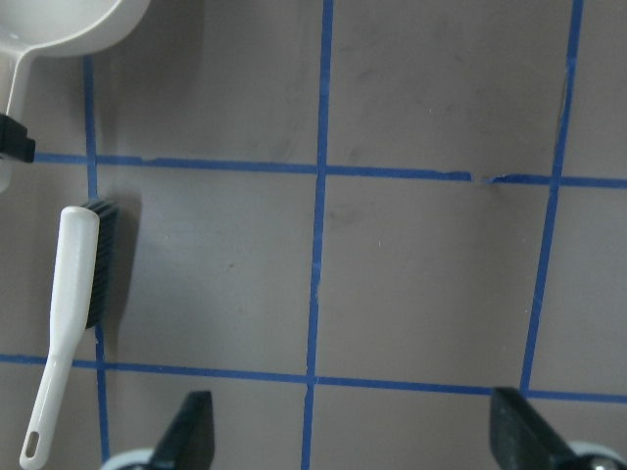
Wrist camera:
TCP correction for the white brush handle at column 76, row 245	Left: 24 centimetres, up: 2 centimetres
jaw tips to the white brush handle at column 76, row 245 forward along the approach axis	28 centimetres
